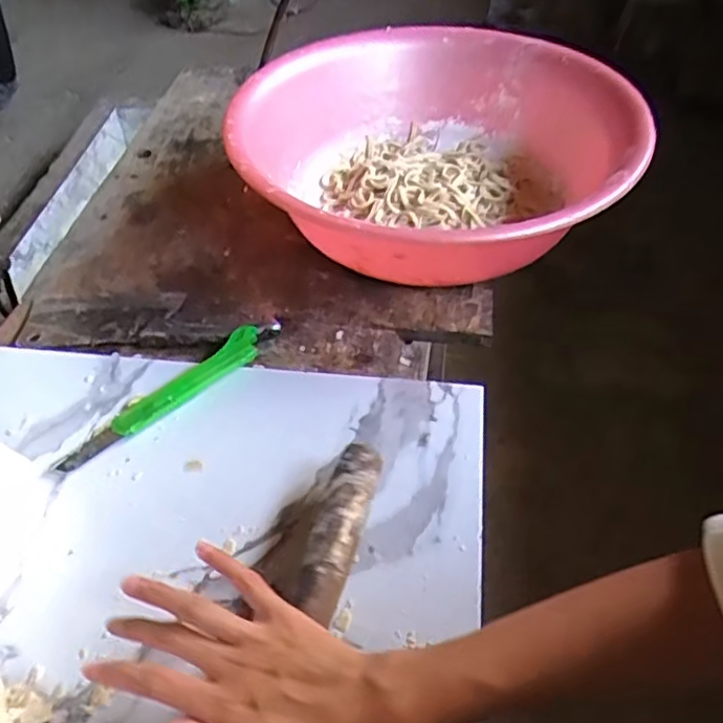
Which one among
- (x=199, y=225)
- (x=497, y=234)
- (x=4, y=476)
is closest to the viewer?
(x=4, y=476)

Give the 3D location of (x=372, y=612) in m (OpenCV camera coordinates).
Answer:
(0.007, 0.163, 0.430)

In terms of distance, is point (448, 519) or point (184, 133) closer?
point (448, 519)

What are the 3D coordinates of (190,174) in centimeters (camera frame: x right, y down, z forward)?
(-21.3, -23.3, 82.4)

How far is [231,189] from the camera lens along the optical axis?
2.532ft

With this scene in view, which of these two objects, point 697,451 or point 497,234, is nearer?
point 497,234

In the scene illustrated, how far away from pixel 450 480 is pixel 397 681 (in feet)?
0.594

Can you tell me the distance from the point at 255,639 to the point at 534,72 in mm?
678

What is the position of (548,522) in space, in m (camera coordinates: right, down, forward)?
(0.399, 0.343, 1.413)

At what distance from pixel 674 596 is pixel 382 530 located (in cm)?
19.0

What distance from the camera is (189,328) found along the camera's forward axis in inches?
23.45

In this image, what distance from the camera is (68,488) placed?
493 mm

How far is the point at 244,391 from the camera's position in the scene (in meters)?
0.552

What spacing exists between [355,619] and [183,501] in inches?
6.08

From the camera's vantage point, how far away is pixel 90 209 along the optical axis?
76.2 centimetres

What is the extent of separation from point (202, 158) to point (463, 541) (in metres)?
0.606

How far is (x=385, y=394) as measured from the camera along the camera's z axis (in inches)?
21.66

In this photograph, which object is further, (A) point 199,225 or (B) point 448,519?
(A) point 199,225

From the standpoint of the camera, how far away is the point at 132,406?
539 mm

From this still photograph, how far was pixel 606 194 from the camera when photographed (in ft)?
1.804

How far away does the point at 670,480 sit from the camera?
4.741ft

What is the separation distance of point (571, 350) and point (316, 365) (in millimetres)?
1325

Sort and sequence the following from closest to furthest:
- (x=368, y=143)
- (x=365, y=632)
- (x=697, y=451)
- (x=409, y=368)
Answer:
(x=365, y=632) < (x=409, y=368) < (x=368, y=143) < (x=697, y=451)
